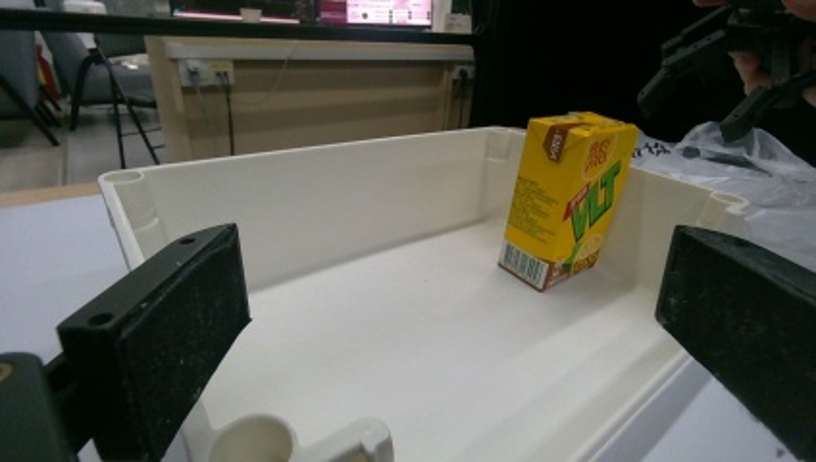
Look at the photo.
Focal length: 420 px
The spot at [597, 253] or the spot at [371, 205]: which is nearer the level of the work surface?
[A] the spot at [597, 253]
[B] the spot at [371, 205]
[A] the spot at [597, 253]
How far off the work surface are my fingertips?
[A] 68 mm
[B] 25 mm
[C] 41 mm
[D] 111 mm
[D] 111 mm
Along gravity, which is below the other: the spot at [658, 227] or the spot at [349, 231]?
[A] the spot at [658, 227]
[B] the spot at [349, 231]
[B] the spot at [349, 231]
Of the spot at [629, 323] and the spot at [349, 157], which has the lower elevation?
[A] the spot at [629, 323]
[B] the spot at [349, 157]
[A] the spot at [629, 323]
